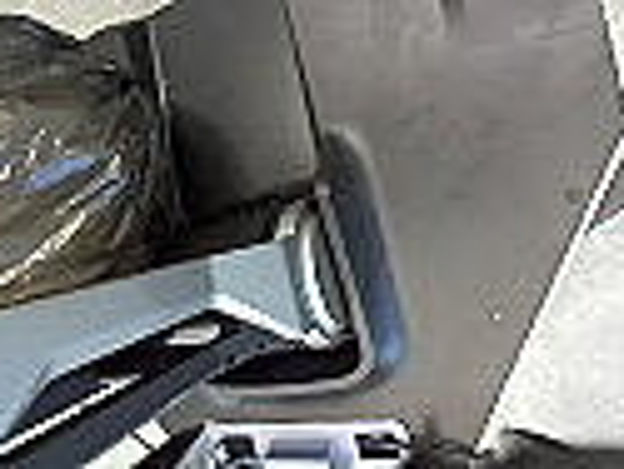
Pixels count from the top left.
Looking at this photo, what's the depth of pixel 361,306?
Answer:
Roughly 379 mm.
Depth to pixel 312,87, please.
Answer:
Roughly 396 mm.
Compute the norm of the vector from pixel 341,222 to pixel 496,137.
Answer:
Roughly 136 mm.
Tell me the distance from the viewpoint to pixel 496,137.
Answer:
Roughly 354 mm.
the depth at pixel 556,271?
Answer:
Roughly 348 mm.
